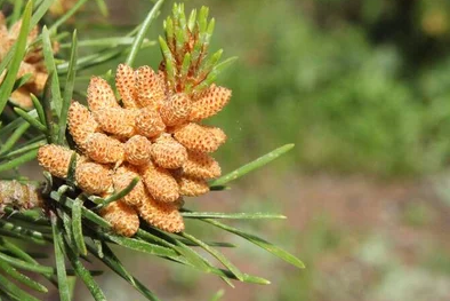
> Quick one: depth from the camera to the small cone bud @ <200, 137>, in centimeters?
21.3 centimeters.
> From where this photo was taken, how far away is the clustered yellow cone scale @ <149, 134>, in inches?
It's 8.5 inches away.
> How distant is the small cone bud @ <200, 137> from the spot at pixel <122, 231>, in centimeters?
Looks like 2.3 centimeters.
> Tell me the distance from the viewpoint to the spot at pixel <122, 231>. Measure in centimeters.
Roughly 21.5 centimeters.
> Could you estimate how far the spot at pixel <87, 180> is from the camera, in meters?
It's about 0.210 meters away.
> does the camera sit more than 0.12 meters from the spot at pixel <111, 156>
Yes
